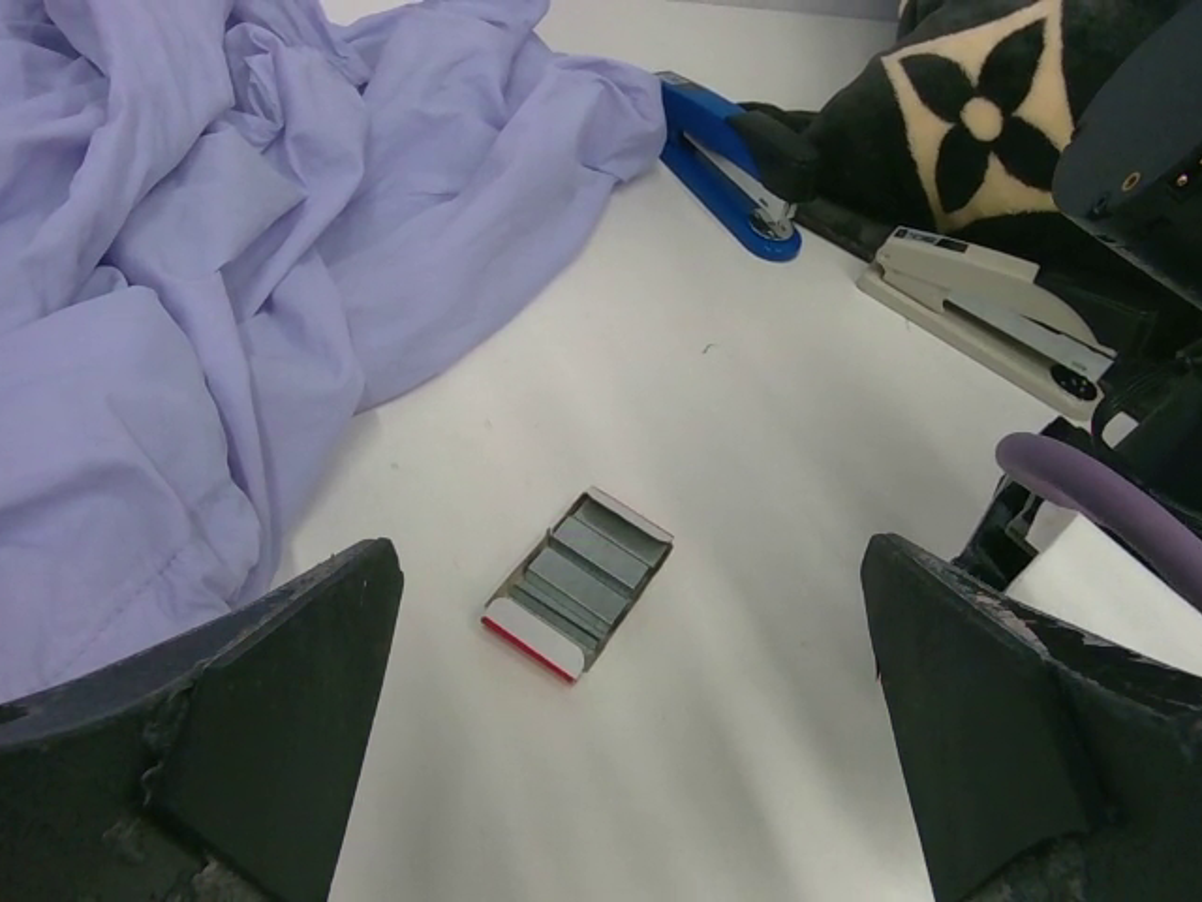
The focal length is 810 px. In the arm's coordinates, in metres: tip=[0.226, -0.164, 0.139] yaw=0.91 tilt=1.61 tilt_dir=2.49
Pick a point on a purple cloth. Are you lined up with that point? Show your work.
Purple cloth: pixel (205, 207)
Spot straight below the gripper: (523, 800)
Gap right in the image ≈ -0.133 m
Gap up in the image ≈ 0.156 m
Image right, in the arm's axes = (cos(yaw), sin(yaw)) = (cos(0.91), sin(0.91)) = (0.614, 0.790)
Image up, in the arm's axes = (-sin(yaw), cos(yaw)) = (-0.790, 0.614)
Move = gap right × image right + gap up × image up = -0.133 × (0.614, 0.790) + 0.156 × (-0.790, 0.614) = (-0.205, -0.009) m
Target = tip + move = (0.226, -0.164) + (-0.205, -0.009) = (0.021, -0.173) m
Length of the move = √((-0.205)² + (-0.009)²) = 0.205 m
Lined up (within 0.02 m)? 0.205 ≥ 0.02, so no
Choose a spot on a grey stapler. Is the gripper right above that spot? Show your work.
Grey stapler: pixel (958, 286)
Spot straight below the gripper: (523, 800)
Gap right in the image ≈ 0.212 m
Gap up in the image ≈ 0.280 m
Image right, in the arm's axes = (cos(yaw), sin(yaw)) = (cos(0.91), sin(0.91)) = (0.614, 0.790)
Image up, in the arm's axes = (-sin(yaw), cos(yaw)) = (-0.790, 0.614)
Move = gap right × image right + gap up × image up = 0.212 × (0.614, 0.790) + 0.280 × (-0.790, 0.614) = (-0.091, 0.339) m
Target = tip + move = (0.226, -0.164) + (-0.091, 0.339) = (0.135, 0.175) m
Length of the move = √((-0.091)² + 0.339²) = 0.351 m
Lined up (within 0.02 m)? 0.351 ≥ 0.02, so no
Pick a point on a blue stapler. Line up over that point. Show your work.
Blue stapler: pixel (742, 160)
Spot straight below the gripper: (523, 800)
Gap right in the image ≈ 0.087 m
Gap up in the image ≈ 0.344 m
Image right, in the arm's axes = (cos(yaw), sin(yaw)) = (cos(0.91), sin(0.91)) = (0.614, 0.790)
Image up, in the arm's axes = (-sin(yaw), cos(yaw)) = (-0.790, 0.614)
Move = gap right × image right + gap up × image up = 0.087 × (0.614, 0.790) + 0.344 × (-0.790, 0.614) = (-0.218, 0.280) m
Target = tip + move = (0.226, -0.164) + (-0.218, 0.280) = (0.008, 0.116) m
Length of the move = √((-0.218)² + 0.280²) = 0.355 m
Lined up already (within 0.02 m)? 0.355 ≥ 0.02, so no
